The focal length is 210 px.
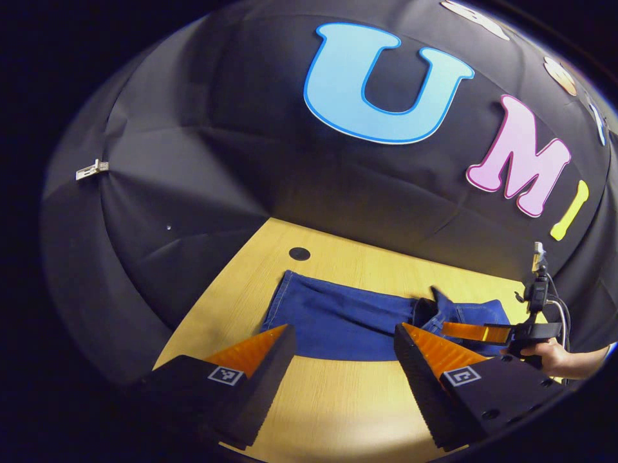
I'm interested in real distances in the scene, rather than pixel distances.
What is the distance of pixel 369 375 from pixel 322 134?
0.535 metres

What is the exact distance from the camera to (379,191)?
1.520 feet

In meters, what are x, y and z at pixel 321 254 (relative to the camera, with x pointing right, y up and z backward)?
(0.034, -0.074, -0.566)

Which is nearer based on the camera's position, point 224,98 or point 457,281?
point 224,98

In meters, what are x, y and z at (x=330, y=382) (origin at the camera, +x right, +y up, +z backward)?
(0.020, -0.276, -0.246)

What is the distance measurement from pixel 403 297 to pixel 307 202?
14.98 inches

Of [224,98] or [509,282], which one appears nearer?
[224,98]

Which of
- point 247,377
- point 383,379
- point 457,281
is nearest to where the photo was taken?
point 247,377

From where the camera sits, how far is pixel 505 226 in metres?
0.407

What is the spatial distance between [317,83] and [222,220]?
49.0 cm

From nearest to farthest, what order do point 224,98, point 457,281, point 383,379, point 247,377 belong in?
point 247,377 < point 383,379 < point 224,98 < point 457,281

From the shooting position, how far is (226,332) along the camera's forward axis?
30.8 cm

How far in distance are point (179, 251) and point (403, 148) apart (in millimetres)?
652

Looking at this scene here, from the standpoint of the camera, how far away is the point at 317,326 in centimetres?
35.3

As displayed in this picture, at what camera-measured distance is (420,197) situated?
44.2 centimetres

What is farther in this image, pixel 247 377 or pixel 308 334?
pixel 308 334

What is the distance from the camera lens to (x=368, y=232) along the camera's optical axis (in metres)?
0.576

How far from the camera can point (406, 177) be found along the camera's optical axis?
0.413 metres

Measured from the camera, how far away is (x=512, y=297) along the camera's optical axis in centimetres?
47.6

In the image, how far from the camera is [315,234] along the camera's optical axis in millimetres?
649

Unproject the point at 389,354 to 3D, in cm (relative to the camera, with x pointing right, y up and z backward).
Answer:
(13.9, -26.4, -29.9)

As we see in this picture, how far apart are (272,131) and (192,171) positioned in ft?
0.838

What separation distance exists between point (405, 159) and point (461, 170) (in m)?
0.143
